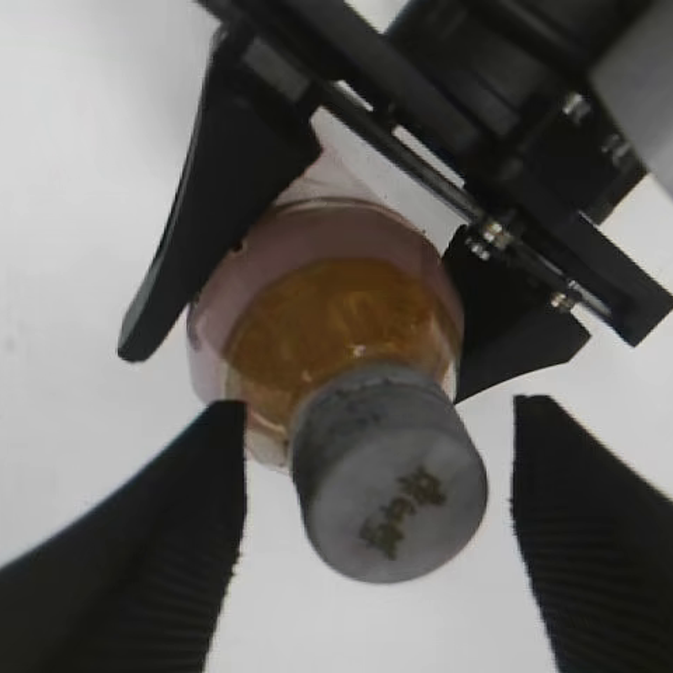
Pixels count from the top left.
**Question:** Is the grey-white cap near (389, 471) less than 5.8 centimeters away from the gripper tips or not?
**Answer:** Yes

